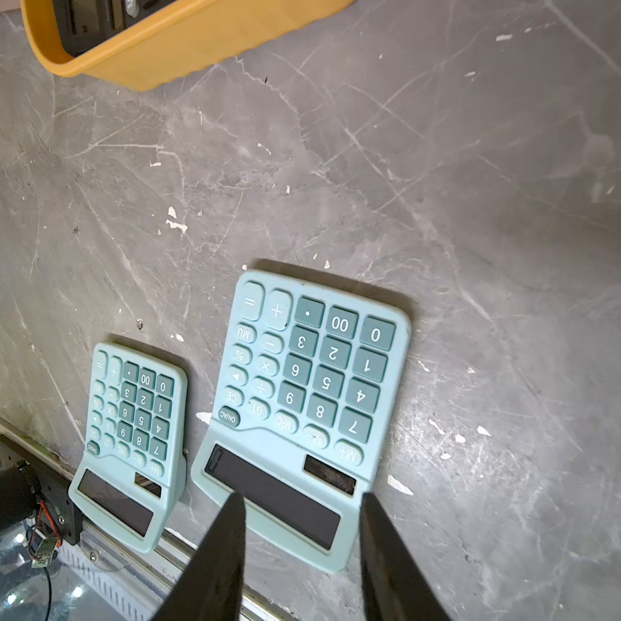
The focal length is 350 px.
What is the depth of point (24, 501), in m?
0.420
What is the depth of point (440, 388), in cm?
19.9
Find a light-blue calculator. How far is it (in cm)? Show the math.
Position in the image: (318, 343)
Endpoints: (266, 538), (329, 288)
Size in the image = sqrt((329 - 266)^2 + (538 - 288)^2) = 258 px
Physical size ≈ 14.8 cm
Distance from the camera = focal length * physical size / size in the image = 350 * 14.8 / 258 = 20.1 cm
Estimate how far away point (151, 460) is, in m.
0.296
